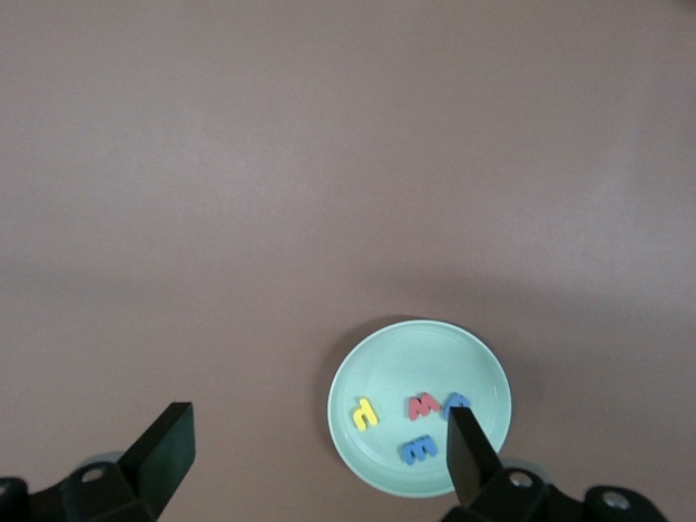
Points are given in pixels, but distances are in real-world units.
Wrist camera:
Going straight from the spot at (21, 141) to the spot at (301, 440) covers eighteen inches.
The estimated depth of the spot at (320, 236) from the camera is nineteen inches.
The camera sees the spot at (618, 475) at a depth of twenty inches.
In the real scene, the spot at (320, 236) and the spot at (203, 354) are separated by seven inches, point to point.
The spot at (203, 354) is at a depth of nineteen inches.
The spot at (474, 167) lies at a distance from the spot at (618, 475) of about sixteen inches.
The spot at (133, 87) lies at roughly eighteen inches from the camera.
